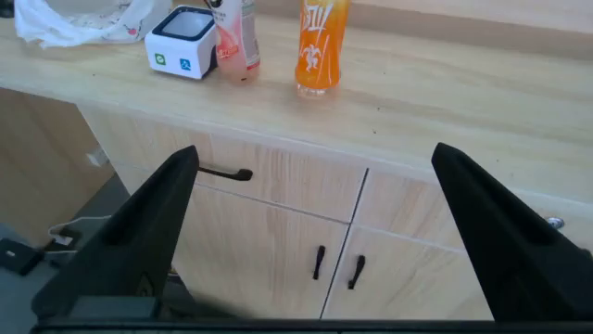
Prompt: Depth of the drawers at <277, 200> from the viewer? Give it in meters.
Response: 0.484

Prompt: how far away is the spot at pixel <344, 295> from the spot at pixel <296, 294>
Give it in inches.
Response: 6.0

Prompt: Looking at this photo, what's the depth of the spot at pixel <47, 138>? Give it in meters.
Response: 1.224

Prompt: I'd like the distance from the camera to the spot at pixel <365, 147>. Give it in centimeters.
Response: 41.1

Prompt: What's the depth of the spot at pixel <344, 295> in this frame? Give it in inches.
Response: 28.5

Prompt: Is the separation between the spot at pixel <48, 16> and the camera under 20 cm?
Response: No

